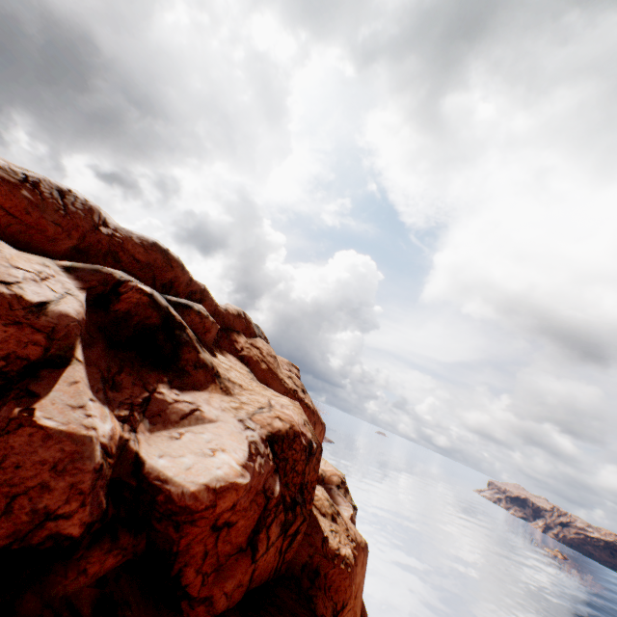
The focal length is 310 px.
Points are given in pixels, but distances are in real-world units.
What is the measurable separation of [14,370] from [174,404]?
22.5 ft

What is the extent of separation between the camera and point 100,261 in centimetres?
2219

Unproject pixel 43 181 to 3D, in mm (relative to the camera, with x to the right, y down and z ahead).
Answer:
(-17505, -8386, 20406)

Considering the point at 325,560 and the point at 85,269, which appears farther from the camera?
the point at 325,560

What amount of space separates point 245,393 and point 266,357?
42.3ft

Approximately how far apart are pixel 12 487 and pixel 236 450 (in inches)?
330

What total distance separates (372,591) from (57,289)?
62.3 meters

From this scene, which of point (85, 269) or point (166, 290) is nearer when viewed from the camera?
point (85, 269)

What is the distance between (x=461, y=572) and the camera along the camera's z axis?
71.3 m

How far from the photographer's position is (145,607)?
38.4 ft

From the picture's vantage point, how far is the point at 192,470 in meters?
13.3

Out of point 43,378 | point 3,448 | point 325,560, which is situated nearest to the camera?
point 3,448

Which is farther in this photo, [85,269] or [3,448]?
[85,269]

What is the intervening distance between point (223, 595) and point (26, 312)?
1477 cm

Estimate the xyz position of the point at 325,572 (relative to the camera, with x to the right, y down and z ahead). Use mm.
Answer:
(1195, 18670, 21844)

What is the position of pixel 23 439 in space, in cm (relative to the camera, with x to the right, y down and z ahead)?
(-953, 437, 1032)

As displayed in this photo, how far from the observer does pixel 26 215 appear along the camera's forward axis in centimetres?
1889

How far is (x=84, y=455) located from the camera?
1101 cm

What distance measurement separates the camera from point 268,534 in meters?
16.2

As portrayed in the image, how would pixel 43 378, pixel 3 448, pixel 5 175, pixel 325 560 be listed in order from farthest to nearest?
1. pixel 325 560
2. pixel 5 175
3. pixel 43 378
4. pixel 3 448

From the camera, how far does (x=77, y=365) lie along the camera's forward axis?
13633 millimetres

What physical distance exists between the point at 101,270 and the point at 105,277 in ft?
1.99

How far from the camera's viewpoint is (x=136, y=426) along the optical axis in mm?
14344
